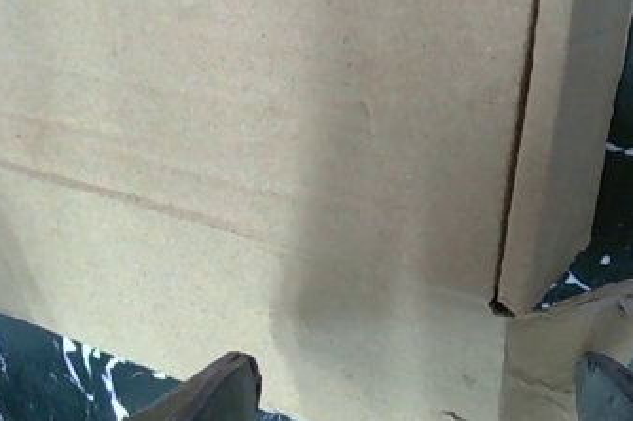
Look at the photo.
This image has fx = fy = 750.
[request] Can you tell how far the cardboard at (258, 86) is from the camera?
A) 0.088 m
B) 0.139 m
C) 0.220 m
[reply] B
[request] How far to the left or right of where the gripper is pointing is the cardboard?
A) right by 0.030 m
B) left by 0.030 m
[reply] B
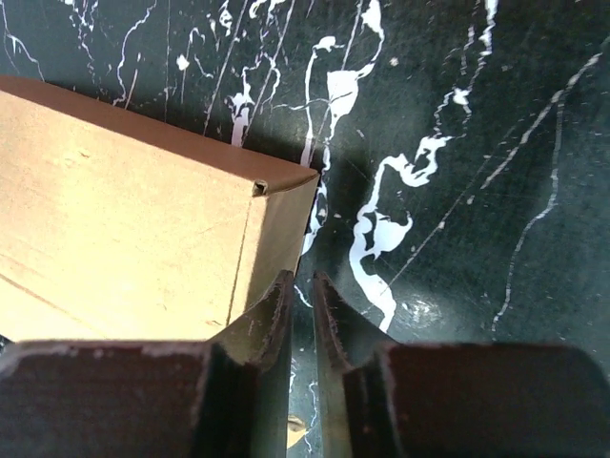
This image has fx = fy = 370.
[request] Can you tell how far the cardboard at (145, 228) is from the camera?
A) 0.297 m
B) 0.139 m
C) 0.632 m
[reply] B
[request] How far to the left or right of where the gripper is pointing is the cardboard?
A) right by 0.059 m
B) left by 0.059 m
[reply] B
